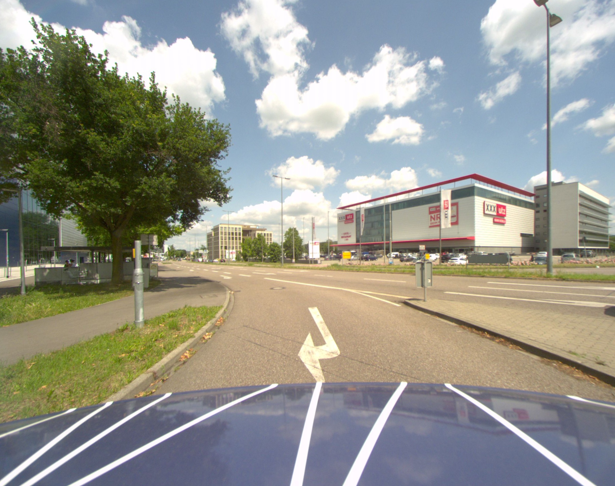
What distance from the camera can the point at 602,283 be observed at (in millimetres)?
8946

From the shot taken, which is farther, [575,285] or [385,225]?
[385,225]

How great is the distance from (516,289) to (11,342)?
1506 centimetres

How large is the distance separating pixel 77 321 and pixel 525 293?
46.5ft

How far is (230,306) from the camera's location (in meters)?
8.94

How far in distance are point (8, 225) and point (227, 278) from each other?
147 ft

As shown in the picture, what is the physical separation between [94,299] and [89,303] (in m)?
1.08

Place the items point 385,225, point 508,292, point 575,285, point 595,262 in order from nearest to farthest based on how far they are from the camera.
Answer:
point 508,292 → point 575,285 → point 595,262 → point 385,225

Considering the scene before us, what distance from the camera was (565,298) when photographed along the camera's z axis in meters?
7.35

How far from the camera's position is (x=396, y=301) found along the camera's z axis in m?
8.41

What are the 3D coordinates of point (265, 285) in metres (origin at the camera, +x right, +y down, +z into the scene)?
(-2.46, 2.54, 14.81)

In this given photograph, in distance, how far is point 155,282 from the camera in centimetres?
1801

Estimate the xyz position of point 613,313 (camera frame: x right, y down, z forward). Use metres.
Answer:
(7.35, 1.67, 5.56)

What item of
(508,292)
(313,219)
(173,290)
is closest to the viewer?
(508,292)

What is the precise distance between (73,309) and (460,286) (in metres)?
14.5

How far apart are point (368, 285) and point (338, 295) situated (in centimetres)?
328

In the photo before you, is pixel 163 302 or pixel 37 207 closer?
pixel 163 302

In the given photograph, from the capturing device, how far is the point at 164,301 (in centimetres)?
953

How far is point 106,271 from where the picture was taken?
1744 centimetres

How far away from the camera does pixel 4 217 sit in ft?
133

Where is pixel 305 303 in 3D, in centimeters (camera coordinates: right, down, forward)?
(-4, 216, 890)

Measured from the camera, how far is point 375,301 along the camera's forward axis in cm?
873

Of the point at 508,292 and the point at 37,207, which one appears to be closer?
the point at 508,292
